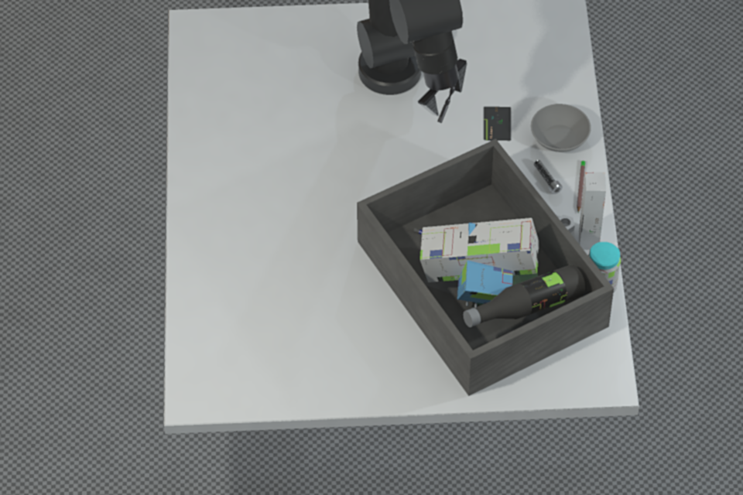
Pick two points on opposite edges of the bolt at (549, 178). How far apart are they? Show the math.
Actual size ≈ 7.8 cm
Opposite edges: (535, 160), (559, 192)
Size in the image = √((559 - 535)² + (192 - 160)²) = 40 px
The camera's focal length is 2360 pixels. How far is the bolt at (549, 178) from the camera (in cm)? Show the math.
Depth = focal length × actual size / size in the image = 2360 × 7.8 / 40 = 460.2 cm
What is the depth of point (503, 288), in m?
4.258
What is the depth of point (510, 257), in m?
4.244
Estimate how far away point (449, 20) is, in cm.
414.2
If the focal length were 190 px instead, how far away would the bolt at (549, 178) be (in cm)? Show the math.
Depth = focal length × actual size / size in the image = 190 × 7.8 / 40 = 37.0 cm
